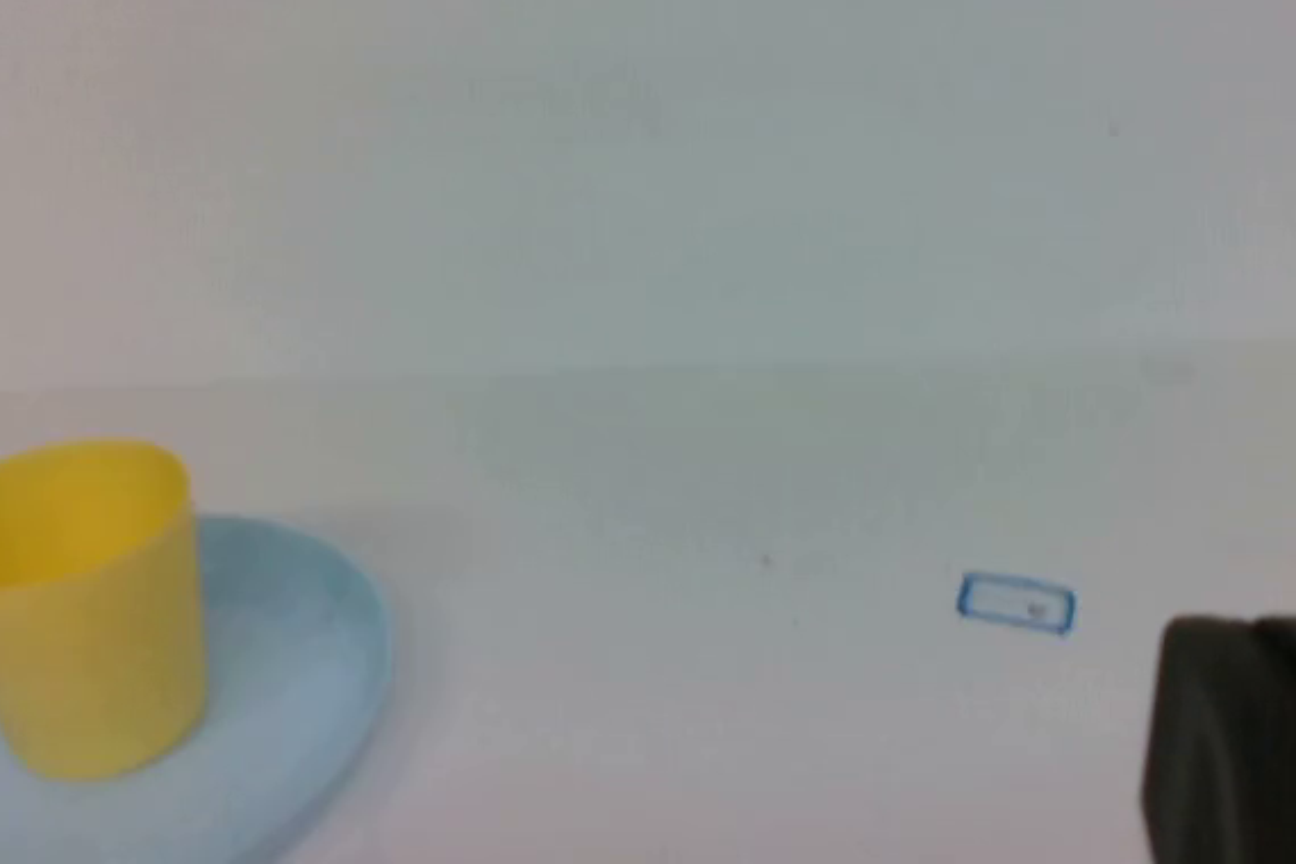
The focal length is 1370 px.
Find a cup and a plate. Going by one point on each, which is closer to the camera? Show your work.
Cup: at (89, 608), depth ≈ 35.8 cm
Plate: at (298, 671), depth ≈ 42.4 cm
Depths: 35.8 < 42.4
Answer: cup
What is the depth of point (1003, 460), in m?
0.508
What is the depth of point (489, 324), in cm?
60.6
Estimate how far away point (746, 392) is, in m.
0.553
